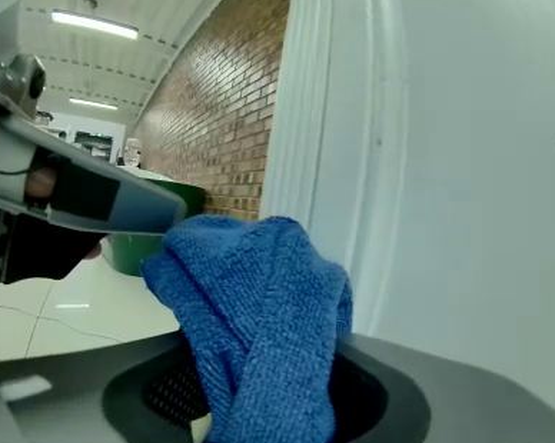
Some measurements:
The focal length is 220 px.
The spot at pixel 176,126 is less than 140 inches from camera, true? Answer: Yes
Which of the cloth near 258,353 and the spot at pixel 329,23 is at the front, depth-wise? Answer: The cloth near 258,353
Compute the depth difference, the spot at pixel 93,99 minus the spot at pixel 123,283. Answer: 105.1 inches
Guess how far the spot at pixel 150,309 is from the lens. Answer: 28.8 inches
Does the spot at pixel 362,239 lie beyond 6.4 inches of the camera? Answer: No
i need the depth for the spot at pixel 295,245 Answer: 3.6 inches
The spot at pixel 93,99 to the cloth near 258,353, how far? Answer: 240.5 inches
